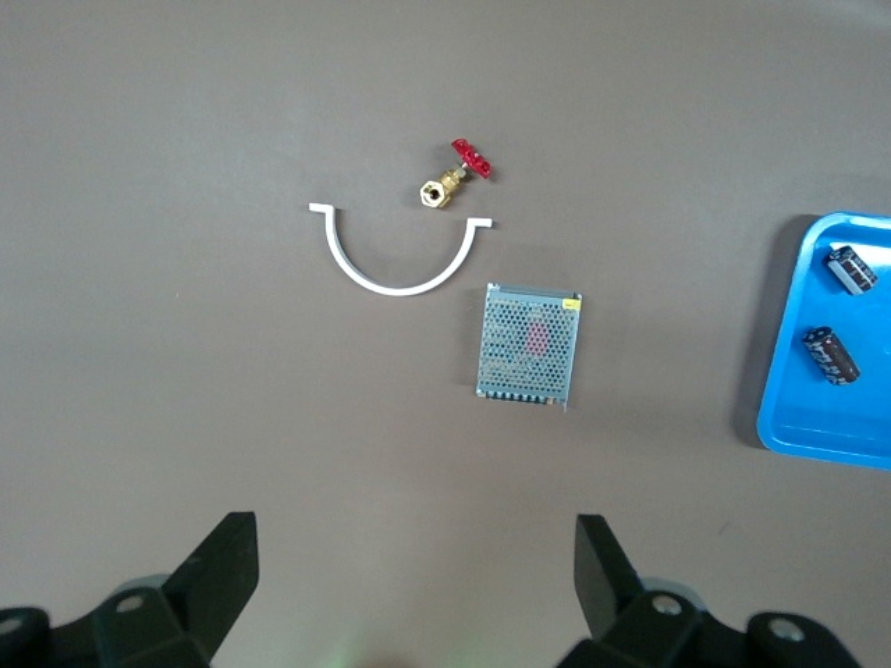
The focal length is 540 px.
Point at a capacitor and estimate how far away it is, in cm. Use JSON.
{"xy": [831, 352], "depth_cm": 56.5}
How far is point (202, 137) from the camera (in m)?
0.60
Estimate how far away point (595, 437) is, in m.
0.63
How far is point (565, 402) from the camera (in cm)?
60.3
